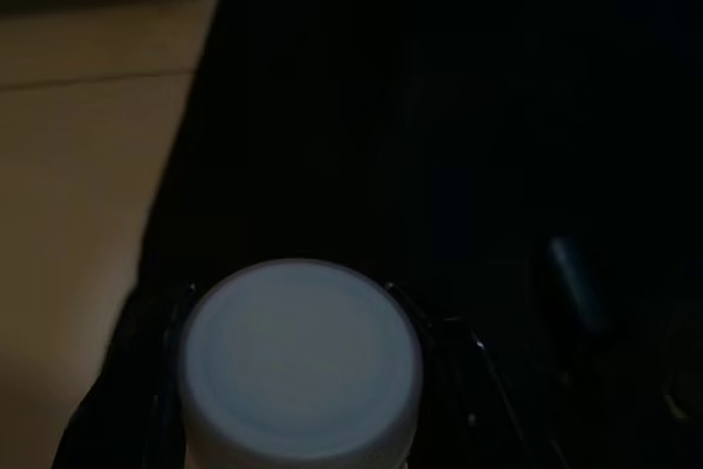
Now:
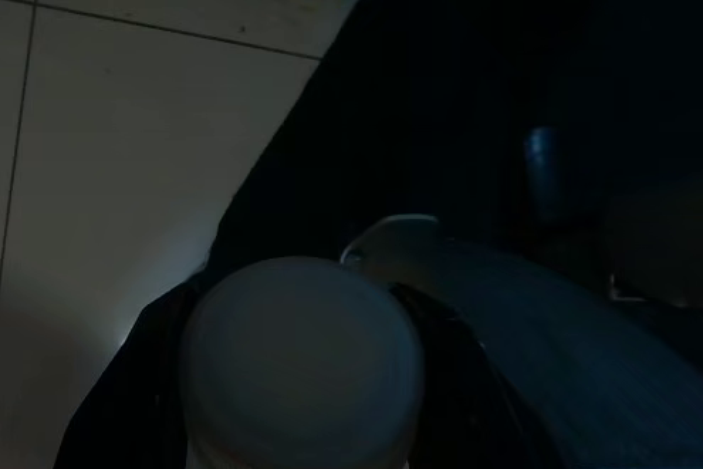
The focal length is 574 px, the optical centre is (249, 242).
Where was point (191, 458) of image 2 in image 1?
on the gripper
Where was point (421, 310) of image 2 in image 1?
on the gripper
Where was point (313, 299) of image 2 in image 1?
moved
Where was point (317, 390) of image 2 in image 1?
moved
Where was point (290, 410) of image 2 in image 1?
moved
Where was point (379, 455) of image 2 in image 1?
on the gripper
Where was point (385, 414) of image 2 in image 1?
on the gripper
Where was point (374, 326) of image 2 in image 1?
on the gripper
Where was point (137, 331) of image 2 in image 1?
on the gripper
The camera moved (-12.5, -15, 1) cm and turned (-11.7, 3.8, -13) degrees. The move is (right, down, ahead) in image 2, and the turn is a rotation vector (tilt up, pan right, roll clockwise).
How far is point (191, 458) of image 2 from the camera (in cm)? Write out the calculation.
Same point in image 1: it moves with the camera, so can't triangulate
Depth ≈ 8.7 cm
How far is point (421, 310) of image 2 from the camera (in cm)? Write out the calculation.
Same point in image 1: it moves with the camera, so can't triangulate
Depth ≈ 9.3 cm
